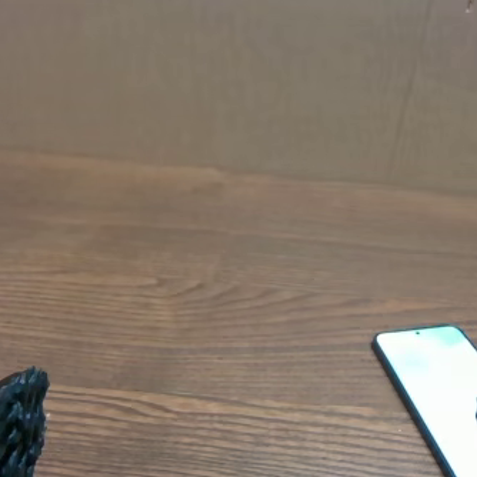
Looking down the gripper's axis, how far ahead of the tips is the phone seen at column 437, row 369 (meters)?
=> 0.182
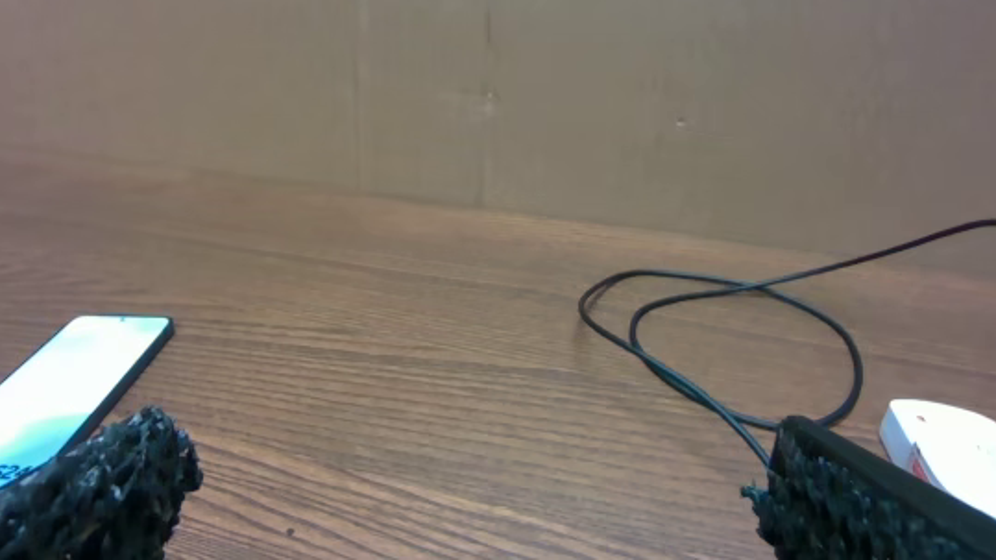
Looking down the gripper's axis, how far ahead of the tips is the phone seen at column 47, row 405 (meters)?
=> 0.204
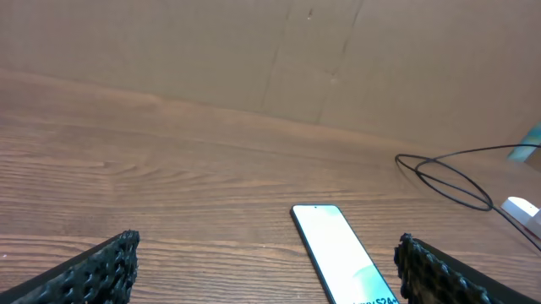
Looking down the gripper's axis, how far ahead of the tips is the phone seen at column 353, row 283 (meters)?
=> 0.128
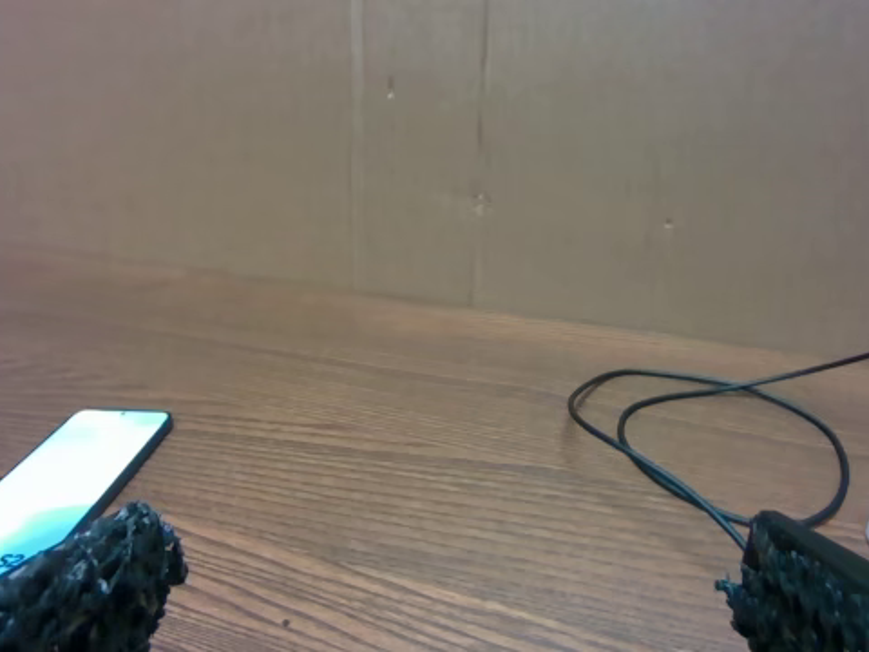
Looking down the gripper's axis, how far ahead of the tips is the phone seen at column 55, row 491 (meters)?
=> 0.212
